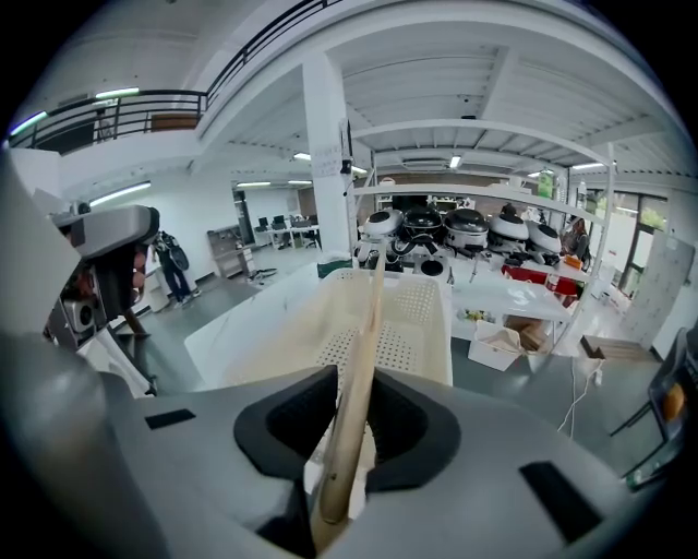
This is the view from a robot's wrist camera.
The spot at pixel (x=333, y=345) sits thirty-seven centimetres from the camera.
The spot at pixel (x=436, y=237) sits one hundred nine centimetres from the camera.
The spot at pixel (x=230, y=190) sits two hundred ninety-eight centimetres from the camera.
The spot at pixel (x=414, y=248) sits one hundred eleven centimetres from the camera.
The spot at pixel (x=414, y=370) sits twenty-eight centimetres from the camera.
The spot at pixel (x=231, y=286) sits two hundred fifty-two centimetres from the camera.
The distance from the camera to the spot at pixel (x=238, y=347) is thirty-eight centimetres.
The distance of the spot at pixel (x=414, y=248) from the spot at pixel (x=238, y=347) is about one hundred fourteen centimetres.
